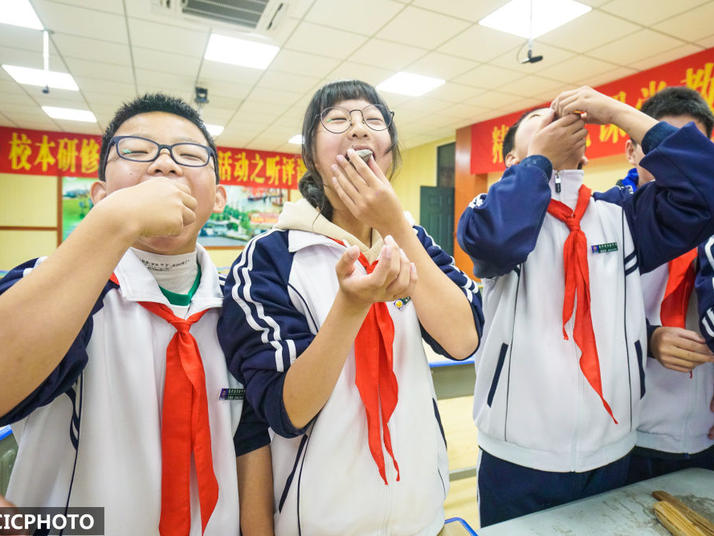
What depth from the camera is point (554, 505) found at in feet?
3.41

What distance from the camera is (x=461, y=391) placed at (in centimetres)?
216

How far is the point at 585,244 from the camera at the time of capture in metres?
1.05

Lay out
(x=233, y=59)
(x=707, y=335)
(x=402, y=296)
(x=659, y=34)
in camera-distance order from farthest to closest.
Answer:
(x=233, y=59) → (x=659, y=34) → (x=707, y=335) → (x=402, y=296)

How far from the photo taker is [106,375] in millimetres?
760

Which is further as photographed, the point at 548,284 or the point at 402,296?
the point at 548,284

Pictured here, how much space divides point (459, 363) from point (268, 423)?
148 centimetres

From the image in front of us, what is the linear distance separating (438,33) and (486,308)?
343cm

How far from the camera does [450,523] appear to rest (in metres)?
0.90

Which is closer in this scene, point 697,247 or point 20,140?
point 697,247

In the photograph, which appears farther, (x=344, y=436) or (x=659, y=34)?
(x=659, y=34)

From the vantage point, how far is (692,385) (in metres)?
1.12

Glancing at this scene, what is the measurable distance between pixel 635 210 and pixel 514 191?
413 millimetres

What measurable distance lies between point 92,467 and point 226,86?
523cm

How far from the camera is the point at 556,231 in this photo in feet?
3.68

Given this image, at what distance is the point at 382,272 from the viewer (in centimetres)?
63

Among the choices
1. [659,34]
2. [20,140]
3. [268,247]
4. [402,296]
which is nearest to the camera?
[402,296]

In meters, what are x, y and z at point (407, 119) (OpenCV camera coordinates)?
(0.78, -2.30, 6.55)

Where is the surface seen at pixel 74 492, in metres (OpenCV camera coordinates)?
(-0.49, 0.39, 0.74)

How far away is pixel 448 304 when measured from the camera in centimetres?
83

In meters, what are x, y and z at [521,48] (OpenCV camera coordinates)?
(1.56, -2.08, 4.01)

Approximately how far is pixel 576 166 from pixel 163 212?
3.60 feet

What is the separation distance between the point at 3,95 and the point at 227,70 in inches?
135
